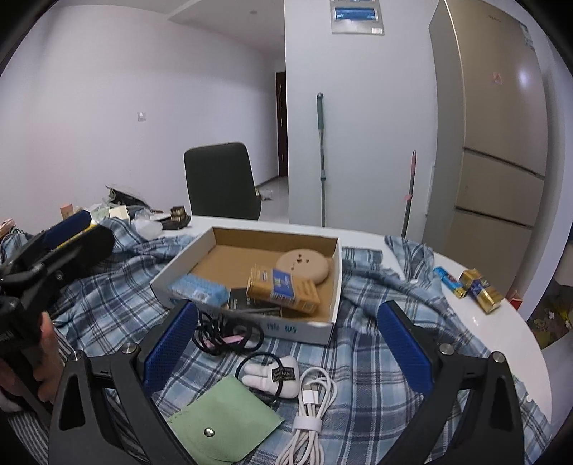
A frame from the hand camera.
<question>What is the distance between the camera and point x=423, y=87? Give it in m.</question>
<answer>0.860 m.</answer>
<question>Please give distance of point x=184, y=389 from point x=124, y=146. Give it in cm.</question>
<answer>193.2 cm.</answer>
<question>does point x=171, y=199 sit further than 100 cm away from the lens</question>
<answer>Yep.</answer>
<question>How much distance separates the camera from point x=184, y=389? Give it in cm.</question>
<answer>16.4 cm.</answer>
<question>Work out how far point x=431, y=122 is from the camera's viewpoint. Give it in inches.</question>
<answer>37.0 in.</answer>
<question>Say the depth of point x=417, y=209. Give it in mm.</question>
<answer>1210 mm.</answer>
